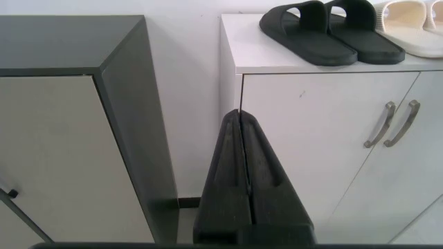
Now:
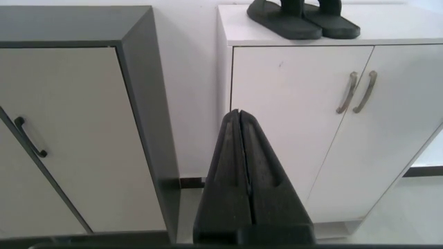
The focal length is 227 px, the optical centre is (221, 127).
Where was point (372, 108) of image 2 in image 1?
[406, 141]
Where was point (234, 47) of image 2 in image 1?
[244, 75]
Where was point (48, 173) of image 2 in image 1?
[21, 211]
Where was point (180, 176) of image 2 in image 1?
[178, 195]
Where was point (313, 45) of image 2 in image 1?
[345, 72]
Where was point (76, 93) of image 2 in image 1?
[47, 128]
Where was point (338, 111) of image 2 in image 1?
[366, 145]
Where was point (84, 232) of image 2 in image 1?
out of view
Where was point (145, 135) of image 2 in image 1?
[135, 172]
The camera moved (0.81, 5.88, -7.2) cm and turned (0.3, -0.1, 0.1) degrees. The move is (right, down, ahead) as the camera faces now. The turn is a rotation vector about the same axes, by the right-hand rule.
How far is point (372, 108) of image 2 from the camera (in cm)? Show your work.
Match in image 1: (406, 141)
Lens distortion: small
Corrected for the turn = (406, 141) rotated by (-0.3, 0.1, -0.1) degrees = (407, 142)
Shift in x = 407 − 372 = 35 px
Pixels from centre = 407 − 221 = 186 px
Depth = (focal length × move right − pixels from centre × move ahead) / shift = (227 × 0.81 − 186 × (-7.2)) / 35 = (183.87 − (-1339.2)) / 35 = 1523.07 / 35 = 43.5 cm
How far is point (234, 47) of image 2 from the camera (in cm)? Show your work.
Match in image 1: (244, 75)
Lens distortion: small
Corrected for the turn = (244, 75) rotated by (-0.3, 0.1, -0.1) degrees = (244, 76)
Shift in y = 76 − 47 = 29 px
Pixels from centre = 76 − 127 = -51 px
Depth = (focal length × move down − pixels from centre × move ahead) / shift = (227 × 5.88 − (-51) × (-7.2)) / 29 = (1334.76 − 367.2) / 29 = 967.56 / 29 = 33.4 cm
